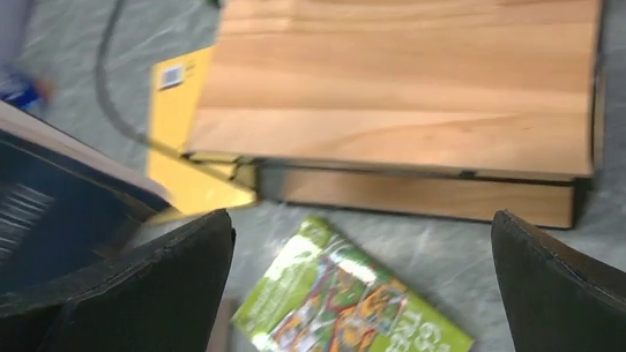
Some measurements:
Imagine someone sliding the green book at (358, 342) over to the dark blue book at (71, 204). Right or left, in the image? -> Left
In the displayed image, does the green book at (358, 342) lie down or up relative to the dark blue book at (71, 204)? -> Down
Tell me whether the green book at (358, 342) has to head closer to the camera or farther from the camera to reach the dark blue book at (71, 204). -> Closer
